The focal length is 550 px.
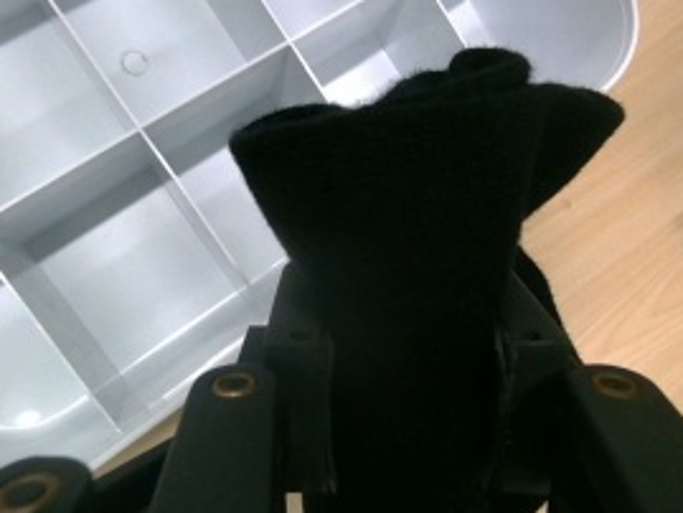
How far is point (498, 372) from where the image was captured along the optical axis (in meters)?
0.079

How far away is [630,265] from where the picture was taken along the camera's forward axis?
0.307 m

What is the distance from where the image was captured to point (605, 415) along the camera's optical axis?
0.064 m

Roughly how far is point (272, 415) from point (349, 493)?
0.106 feet

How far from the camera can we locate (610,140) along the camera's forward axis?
1.012 feet

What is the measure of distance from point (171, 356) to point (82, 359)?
43 millimetres

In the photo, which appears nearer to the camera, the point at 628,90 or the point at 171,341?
the point at 171,341

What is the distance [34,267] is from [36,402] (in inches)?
2.15

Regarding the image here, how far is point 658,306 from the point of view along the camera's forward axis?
0.311 m

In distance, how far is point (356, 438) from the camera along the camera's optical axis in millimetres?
87

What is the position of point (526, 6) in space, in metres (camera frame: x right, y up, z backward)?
(0.086, 0.116, -0.256)

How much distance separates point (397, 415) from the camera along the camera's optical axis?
85 mm

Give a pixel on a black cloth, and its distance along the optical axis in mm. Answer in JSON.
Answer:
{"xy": [422, 247], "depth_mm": 74}

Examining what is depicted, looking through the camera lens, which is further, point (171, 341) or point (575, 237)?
point (575, 237)

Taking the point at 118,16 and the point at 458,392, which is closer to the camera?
the point at 458,392

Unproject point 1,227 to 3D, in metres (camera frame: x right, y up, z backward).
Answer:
(-0.114, 0.010, -0.181)

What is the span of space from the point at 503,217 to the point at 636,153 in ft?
0.936

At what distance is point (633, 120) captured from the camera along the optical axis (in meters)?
0.314
